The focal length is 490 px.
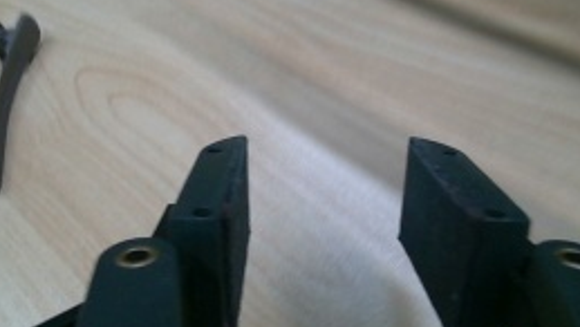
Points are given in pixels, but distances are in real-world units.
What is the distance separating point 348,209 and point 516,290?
0.063 m

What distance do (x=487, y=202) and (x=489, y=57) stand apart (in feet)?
0.336

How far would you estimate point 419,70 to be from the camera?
6.32 inches

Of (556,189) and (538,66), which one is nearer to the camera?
(556,189)

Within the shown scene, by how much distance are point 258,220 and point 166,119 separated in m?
0.051

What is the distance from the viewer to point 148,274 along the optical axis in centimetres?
6.5

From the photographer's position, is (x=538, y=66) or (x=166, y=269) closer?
(x=166, y=269)

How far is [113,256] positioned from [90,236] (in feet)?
0.239

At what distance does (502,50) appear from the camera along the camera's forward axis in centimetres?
16.3

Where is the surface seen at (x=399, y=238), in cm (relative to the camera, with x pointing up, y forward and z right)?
(-1.8, 11.9, 2.7)

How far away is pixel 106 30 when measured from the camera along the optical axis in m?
0.193

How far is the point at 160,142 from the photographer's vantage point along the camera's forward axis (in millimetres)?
153

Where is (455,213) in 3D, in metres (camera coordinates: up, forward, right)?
(-0.008, 0.076, 0.026)

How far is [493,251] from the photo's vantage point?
0.071m

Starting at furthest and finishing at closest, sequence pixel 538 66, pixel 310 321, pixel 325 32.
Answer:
pixel 325 32, pixel 538 66, pixel 310 321

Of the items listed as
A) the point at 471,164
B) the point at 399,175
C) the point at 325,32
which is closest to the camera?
the point at 471,164

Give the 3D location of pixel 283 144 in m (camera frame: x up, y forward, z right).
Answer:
(0.006, 0.147, -0.002)

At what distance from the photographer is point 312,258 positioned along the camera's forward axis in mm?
123

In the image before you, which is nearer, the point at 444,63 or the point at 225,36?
the point at 444,63

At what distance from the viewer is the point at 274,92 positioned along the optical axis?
161 millimetres

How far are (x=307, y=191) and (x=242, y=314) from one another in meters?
0.038

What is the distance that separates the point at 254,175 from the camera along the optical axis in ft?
0.463

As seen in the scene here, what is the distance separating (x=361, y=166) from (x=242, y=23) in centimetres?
8.1
